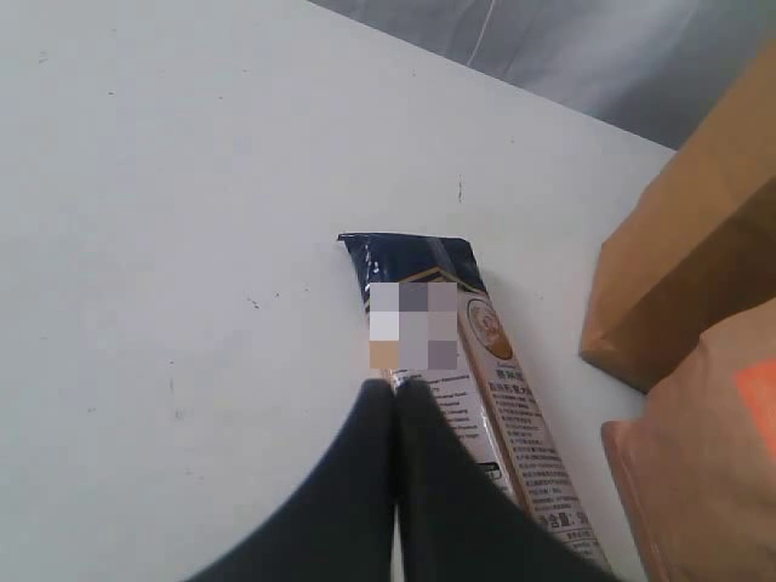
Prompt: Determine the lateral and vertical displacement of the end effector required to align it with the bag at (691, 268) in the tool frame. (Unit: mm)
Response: Go 171 millimeters right and 50 millimeters down.

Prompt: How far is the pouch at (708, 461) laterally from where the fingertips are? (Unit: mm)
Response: About 153 millimeters right, I think.

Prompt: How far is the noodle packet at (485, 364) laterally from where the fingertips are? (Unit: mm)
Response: About 54 millimeters right, I think.

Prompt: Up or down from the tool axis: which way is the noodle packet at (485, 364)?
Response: Move down.

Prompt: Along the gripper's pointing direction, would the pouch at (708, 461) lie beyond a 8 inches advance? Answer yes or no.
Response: no

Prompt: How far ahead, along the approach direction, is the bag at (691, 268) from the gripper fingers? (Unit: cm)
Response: Approximately 21.8 centimeters.

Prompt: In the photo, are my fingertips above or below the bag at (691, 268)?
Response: The fingertips appear below the bag at (691, 268) in the photo.

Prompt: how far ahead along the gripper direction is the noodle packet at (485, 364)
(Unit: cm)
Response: 19.3 centimeters.

